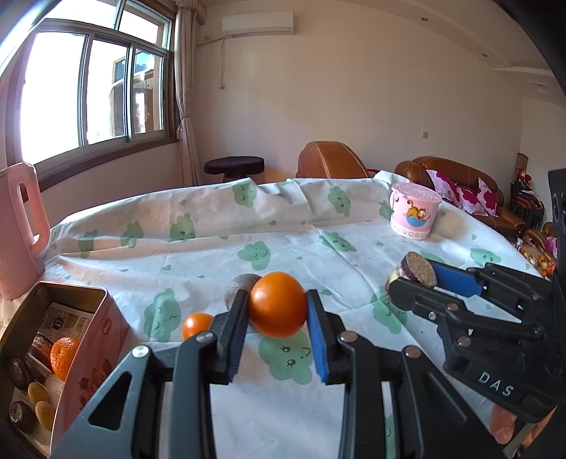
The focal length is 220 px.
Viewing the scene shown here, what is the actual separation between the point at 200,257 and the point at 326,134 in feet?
7.635

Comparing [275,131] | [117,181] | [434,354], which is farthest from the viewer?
[275,131]

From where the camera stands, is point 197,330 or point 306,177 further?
point 306,177

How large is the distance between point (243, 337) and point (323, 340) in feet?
0.130

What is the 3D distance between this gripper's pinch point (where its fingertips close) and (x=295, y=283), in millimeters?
20

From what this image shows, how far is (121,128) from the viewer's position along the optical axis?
1205 millimetres

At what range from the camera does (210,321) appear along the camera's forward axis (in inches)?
6.31

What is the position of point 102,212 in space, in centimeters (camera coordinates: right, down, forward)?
(-32.1, -5.3, 30.0)

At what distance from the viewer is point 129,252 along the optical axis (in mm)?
271

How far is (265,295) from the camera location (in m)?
0.108

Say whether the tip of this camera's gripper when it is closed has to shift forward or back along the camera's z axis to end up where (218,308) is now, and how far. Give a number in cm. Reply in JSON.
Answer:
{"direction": "forward", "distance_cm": 7.6}

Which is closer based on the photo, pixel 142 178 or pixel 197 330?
pixel 197 330

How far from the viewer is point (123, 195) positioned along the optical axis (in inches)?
50.16

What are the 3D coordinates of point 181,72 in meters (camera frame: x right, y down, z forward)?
(-0.939, -1.675, 1.486)

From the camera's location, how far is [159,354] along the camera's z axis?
0.068m

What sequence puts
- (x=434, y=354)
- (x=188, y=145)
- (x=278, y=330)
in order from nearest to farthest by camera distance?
(x=278, y=330)
(x=434, y=354)
(x=188, y=145)

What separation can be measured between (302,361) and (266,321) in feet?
0.274

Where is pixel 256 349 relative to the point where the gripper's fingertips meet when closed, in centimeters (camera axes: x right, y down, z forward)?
(-1.7, 5.7, 3.7)

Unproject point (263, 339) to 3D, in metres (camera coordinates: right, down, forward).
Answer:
(-0.012, 0.087, 0.177)

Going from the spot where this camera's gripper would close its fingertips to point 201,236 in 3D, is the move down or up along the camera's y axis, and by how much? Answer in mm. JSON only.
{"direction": "up", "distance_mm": 43}

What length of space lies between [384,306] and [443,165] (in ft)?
9.011

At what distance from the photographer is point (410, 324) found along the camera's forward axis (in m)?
0.179

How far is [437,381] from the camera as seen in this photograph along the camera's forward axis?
1.78 inches

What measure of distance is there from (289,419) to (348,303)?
0.441 ft

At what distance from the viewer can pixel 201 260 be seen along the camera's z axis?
0.277 metres

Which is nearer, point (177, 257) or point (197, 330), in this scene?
point (197, 330)

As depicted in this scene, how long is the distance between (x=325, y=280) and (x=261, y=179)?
91.58 inches
